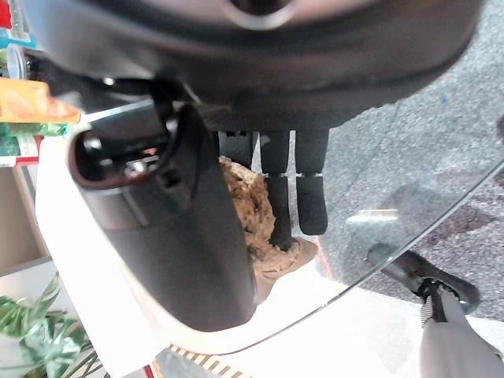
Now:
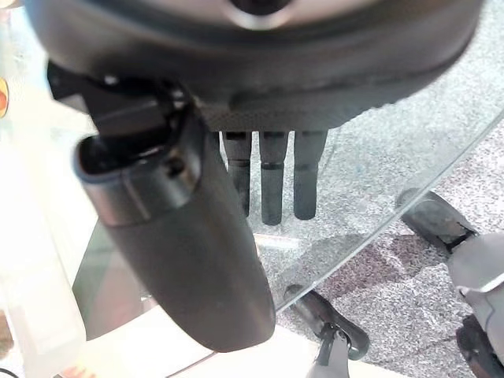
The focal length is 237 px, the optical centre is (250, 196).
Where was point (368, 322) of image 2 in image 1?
[475, 273]
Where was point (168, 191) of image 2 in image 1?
moved
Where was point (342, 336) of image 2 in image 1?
[447, 290]
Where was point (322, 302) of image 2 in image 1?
[416, 259]
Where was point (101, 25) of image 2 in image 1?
on the gripper
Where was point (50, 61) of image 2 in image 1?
on the gripper
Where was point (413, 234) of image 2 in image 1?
out of view
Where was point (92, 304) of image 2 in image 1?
hidden
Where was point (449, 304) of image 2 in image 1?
out of view
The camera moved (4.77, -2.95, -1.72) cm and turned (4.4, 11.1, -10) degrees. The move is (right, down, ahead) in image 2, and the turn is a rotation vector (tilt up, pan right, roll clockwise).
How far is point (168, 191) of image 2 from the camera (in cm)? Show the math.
Match in image 1: it moved, so can't triangulate
Depth by eye ≈ 5.8 cm
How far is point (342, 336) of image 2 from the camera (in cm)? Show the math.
Match in image 1: (447, 290)
Lens distortion: small
Without the rotation = (447, 290) rotated by (-4.4, -11.1, 10) degrees = (367, 325)
Disparity in x = 367 − 342 = 25 px
Pixels from centre = 367 − 250 = 117 px
Depth = (focal length × move right − pixels from centre × move ahead) / disparity = (237 × 4.77 − 117 × (-1.72)) / 25 = (1130.49 − (-201.24)) / 25 = 1331.73 / 25 = 53.3 cm
